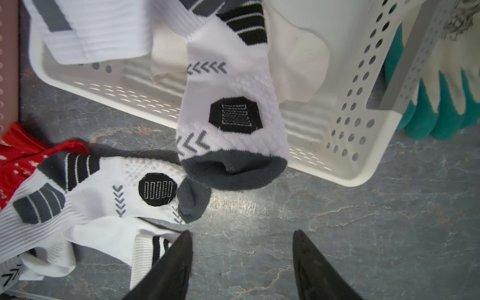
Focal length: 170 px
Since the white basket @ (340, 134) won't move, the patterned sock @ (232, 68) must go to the right in the image to meet it.
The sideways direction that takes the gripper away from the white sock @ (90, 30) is right.
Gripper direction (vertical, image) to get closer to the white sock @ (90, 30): up.
